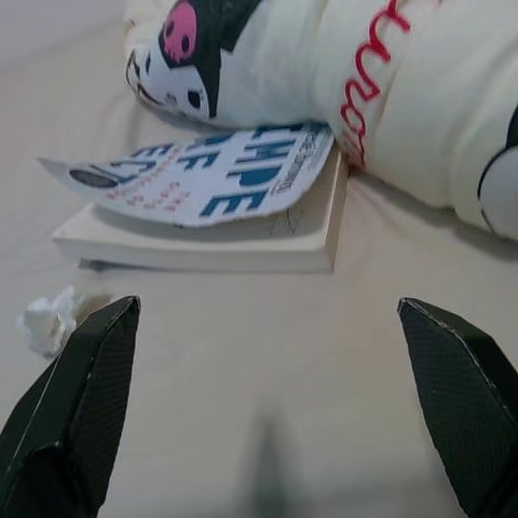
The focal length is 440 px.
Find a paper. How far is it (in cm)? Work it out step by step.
Position in the image: (212, 180)
Opposite edges: (89, 198), (324, 163)
Span in the image = √((324 - 89)² + (198 - 163)²) = 238 px
Physical span ≈ 15.8 cm
Depth = focal length · physical span / span in the image = 440 · 15.8 / 238 = 29.2 cm
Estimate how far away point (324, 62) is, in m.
0.250
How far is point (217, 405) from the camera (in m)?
0.218
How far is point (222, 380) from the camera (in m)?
0.226
